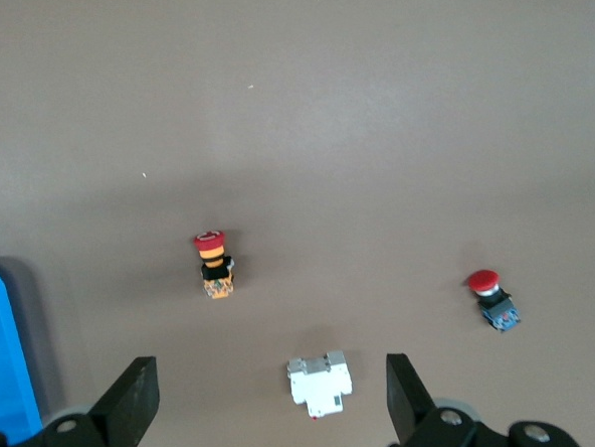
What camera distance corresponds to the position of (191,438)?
54.0 centimetres

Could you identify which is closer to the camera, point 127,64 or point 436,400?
point 127,64

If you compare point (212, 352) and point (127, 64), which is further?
point (212, 352)

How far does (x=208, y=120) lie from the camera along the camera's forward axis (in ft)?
1.52

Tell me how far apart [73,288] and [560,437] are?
52.8 centimetres

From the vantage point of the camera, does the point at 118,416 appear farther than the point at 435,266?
No

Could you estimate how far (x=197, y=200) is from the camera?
48.1cm

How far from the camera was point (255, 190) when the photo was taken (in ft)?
1.59

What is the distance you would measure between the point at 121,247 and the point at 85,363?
167mm

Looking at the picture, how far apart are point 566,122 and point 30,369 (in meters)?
0.77

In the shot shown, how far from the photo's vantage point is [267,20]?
44.9 cm

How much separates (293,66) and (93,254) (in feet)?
1.11

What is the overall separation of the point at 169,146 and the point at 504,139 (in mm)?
419

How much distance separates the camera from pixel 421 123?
18.97 inches

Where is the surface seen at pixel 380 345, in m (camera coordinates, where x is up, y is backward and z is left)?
(-0.167, -0.534, -0.114)

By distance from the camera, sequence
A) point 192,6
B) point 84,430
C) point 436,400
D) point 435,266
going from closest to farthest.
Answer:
point 84,430
point 192,6
point 435,266
point 436,400

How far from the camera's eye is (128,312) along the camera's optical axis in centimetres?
50.1

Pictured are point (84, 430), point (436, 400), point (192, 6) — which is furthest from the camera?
point (436, 400)

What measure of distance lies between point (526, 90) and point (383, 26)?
0.649 ft

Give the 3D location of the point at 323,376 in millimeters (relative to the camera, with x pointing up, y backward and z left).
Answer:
(-195, -498, -33)

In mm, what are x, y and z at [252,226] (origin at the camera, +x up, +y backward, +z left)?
(-3, -492, 56)

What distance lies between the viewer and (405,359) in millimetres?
137

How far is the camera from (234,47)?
452 mm
